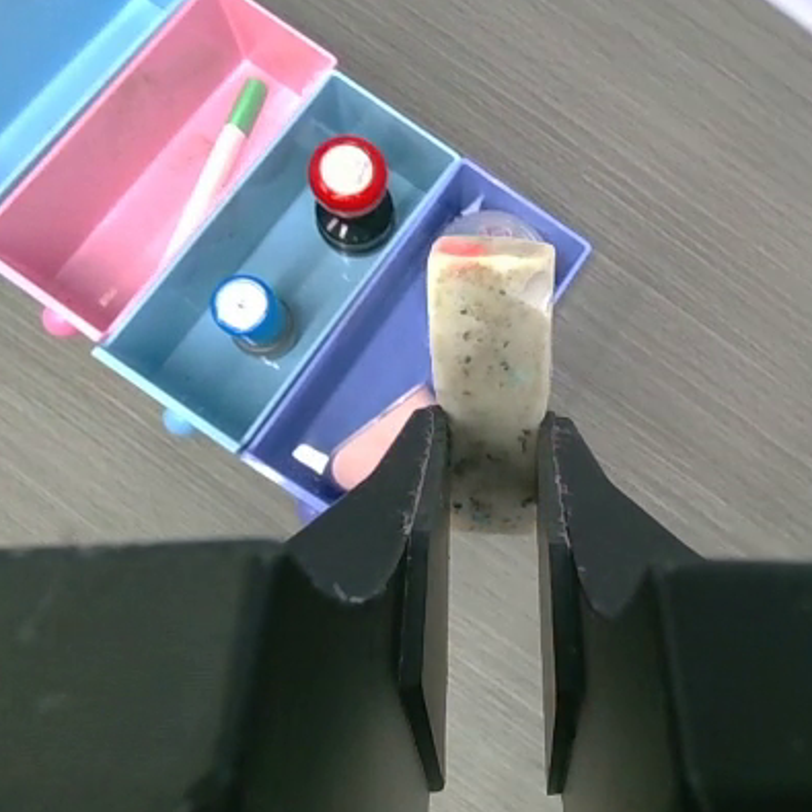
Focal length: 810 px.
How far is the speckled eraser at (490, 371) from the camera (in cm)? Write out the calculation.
True size ≈ 1.9 cm
Opposite edges: (432, 371), (549, 371)
Apparent size = 549 - 432 = 117 px
Depth = focal length * true size / apparent size = 810 * 1.9 / 117 = 13.2 cm
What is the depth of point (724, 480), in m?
0.436
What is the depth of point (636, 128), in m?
0.472
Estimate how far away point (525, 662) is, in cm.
40.4
